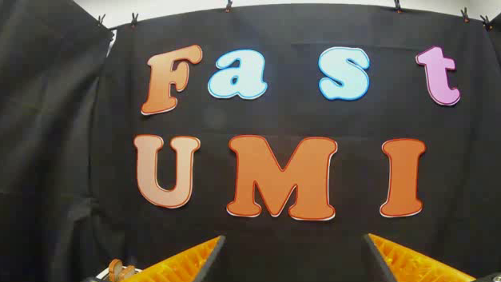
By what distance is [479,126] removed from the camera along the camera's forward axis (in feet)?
2.19

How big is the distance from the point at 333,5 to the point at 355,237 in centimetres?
98.8

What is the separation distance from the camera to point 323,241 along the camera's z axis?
0.76 m

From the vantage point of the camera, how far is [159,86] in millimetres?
989

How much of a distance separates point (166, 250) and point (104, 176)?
44.0 cm

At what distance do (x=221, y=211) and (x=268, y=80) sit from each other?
1.770 ft

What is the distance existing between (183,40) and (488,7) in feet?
6.32

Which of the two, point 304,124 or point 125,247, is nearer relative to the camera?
point 304,124

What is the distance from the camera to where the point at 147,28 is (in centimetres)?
108.3

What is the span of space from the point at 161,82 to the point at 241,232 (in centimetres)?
70.7

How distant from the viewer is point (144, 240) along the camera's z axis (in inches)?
36.38

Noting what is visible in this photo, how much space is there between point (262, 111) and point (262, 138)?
0.347ft

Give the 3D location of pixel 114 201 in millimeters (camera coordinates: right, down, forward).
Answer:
(-583, 291, 974)

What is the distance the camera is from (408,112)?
74.6 cm

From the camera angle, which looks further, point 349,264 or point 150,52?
point 150,52

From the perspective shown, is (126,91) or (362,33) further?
(126,91)

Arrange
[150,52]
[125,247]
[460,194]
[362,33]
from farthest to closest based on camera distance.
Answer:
[150,52] > [125,247] > [362,33] > [460,194]

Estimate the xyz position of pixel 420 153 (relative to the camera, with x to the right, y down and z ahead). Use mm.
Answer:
(541, 50, 718)

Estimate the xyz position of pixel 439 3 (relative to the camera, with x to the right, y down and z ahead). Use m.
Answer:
(1.157, -1.029, 1.118)

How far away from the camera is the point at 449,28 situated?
741 mm

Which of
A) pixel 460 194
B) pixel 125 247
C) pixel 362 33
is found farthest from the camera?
pixel 125 247

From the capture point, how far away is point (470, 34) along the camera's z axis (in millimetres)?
711

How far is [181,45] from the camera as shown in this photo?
100.5 centimetres
